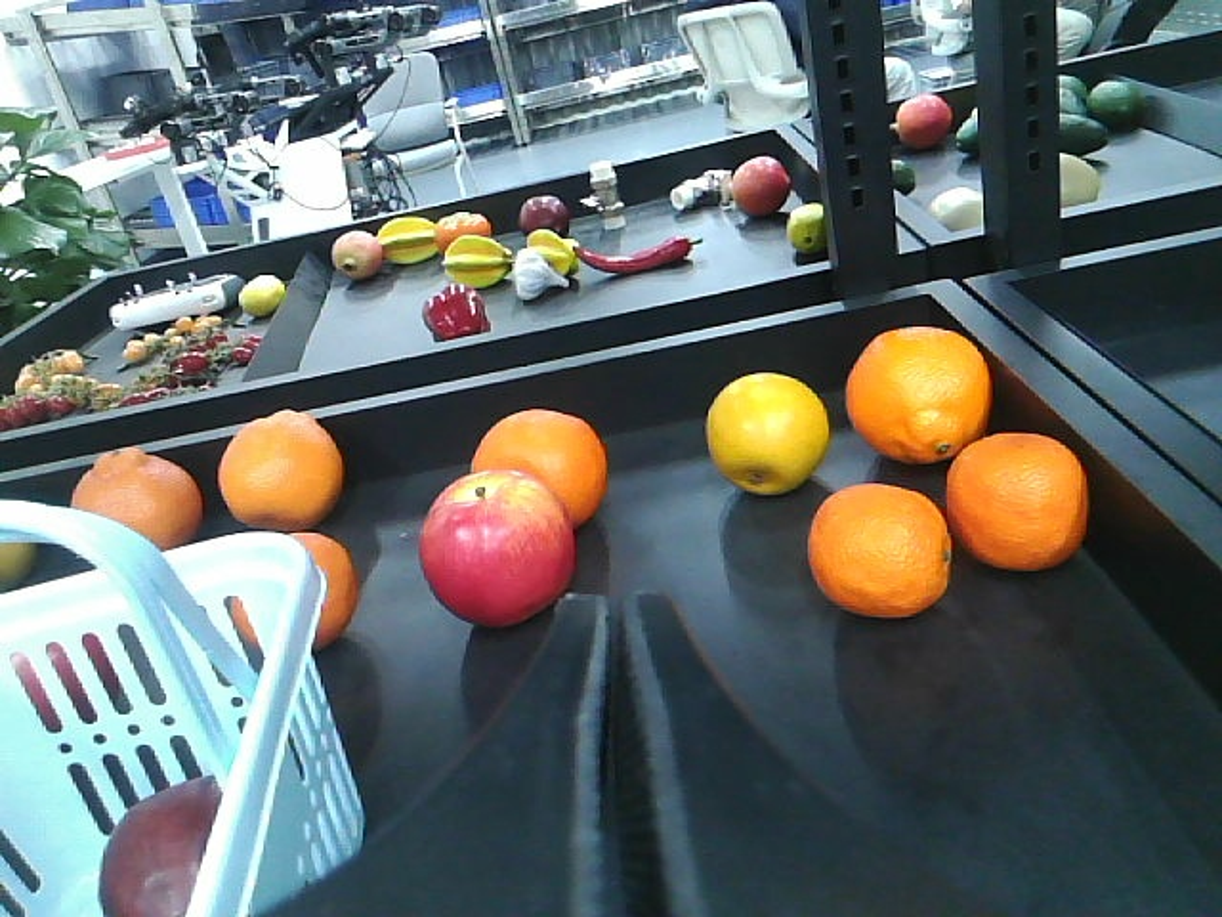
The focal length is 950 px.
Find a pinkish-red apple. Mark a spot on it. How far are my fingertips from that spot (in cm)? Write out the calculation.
Where the fingertips would meet: pixel (608, 671), depth ~ 12.0 cm
Pinkish-red apple: pixel (499, 543), depth ~ 56.5 cm
Forward = object depth - fingertip depth = 56.5 - 12.0 = 44.5 cm
Right of the fingertips ~ -6.4 cm
Down from the fingertips ~ 3.5 cm
Distance = sqrt(forward**2 + right**2 + down**2) = sqrt(44.5**2 + (-6.4)**2 + 3.5**2) = 45.1 cm
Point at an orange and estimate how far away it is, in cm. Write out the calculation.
Location: (1016, 486)
Opposite edges: (1017, 432), (1017, 570)
Size in pixels = 570 - 432 = 138 px
Actual size ~ 7.6 cm
Distance from the camera = focal length * actual size / size in pixels = 950 * 7.6 / 138 = 52.3 cm
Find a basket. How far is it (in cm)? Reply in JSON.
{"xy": [134, 696], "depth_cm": 45.8}
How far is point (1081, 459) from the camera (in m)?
0.529
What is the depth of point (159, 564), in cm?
29.6
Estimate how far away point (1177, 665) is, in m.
0.455
